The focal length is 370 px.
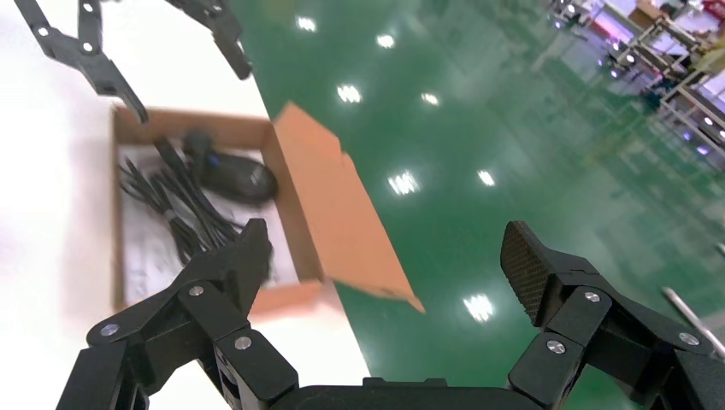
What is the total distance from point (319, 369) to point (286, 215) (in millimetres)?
171

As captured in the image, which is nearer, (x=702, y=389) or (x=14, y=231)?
(x=702, y=389)

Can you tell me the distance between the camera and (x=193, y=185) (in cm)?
41.1

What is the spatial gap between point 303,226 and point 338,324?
0.356 ft

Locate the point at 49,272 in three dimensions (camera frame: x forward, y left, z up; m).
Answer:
(0.318, 0.272, -0.055)

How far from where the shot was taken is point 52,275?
1.044ft

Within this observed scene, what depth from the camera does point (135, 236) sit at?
0.360m

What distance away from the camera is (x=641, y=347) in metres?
0.090

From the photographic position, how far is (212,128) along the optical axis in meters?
0.442

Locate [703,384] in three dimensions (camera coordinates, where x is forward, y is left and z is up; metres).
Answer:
(0.076, -0.069, -0.036)

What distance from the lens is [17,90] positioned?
405 millimetres

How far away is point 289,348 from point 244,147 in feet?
0.850

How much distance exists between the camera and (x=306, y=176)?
45.0cm

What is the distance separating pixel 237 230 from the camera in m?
0.407

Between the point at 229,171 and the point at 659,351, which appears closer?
the point at 659,351

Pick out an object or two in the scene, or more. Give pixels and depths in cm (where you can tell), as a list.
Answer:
- box [296, 213]: 41.3 cm
- cord [175, 210]
- mouse [235, 178]: 42.3 cm

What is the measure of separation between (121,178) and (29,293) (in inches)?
5.08

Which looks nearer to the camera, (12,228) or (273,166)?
(12,228)
